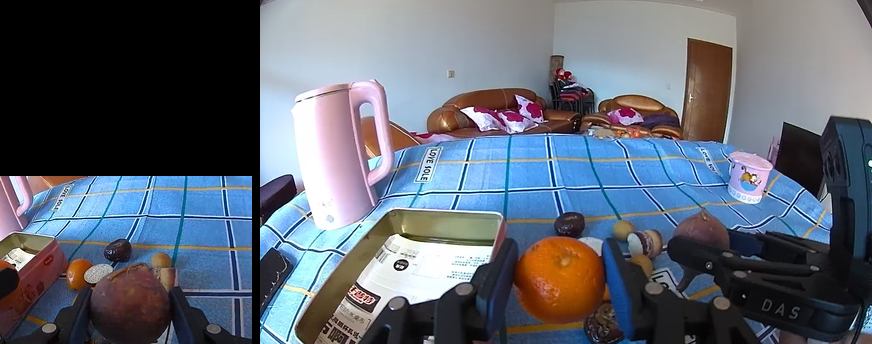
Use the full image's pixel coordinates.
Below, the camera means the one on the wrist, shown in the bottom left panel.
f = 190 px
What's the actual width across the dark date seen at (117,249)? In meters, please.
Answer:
0.039 m.
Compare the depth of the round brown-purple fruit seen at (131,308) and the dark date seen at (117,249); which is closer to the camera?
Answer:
The round brown-purple fruit.
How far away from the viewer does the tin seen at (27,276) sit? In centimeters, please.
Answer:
21.1 cm.
